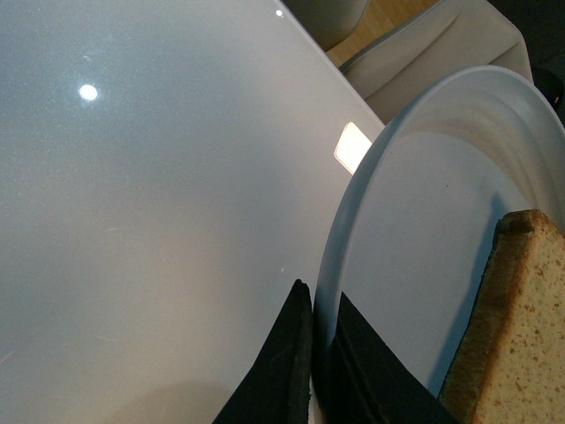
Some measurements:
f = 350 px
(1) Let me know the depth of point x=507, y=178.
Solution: roughly 0.176 m
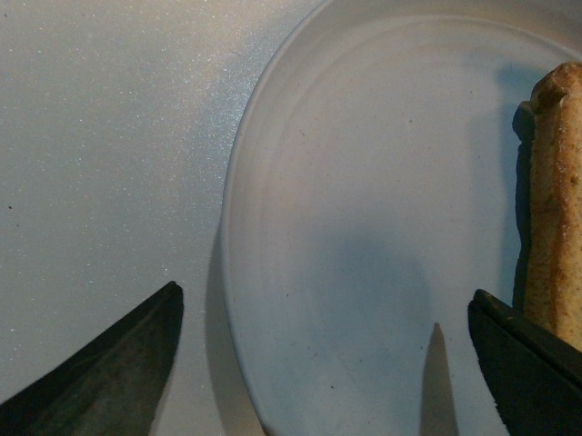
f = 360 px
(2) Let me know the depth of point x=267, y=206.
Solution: roughly 0.106 m
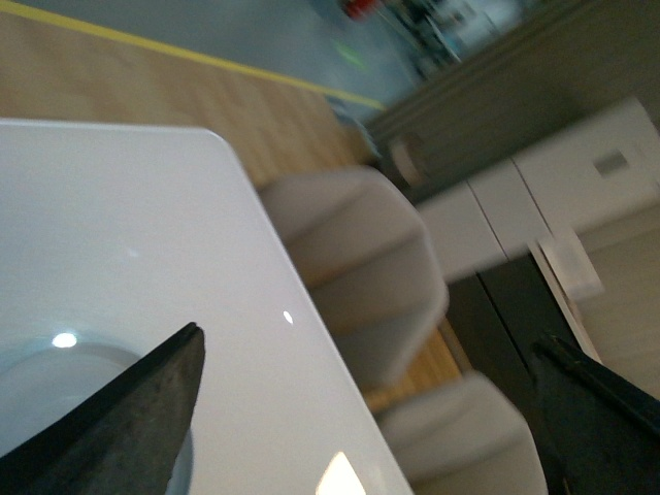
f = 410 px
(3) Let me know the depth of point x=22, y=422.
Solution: roughly 0.320 m
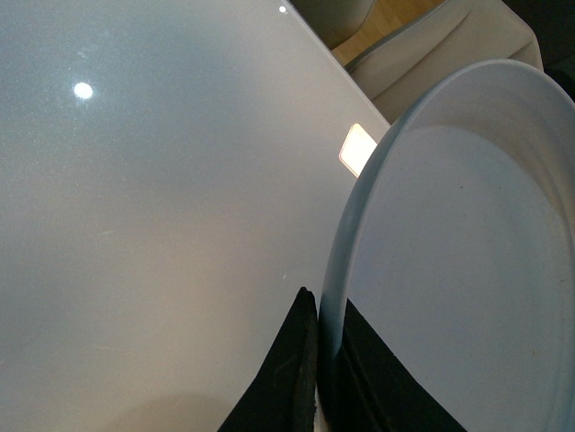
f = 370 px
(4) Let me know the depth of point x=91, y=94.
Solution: roughly 0.339 m
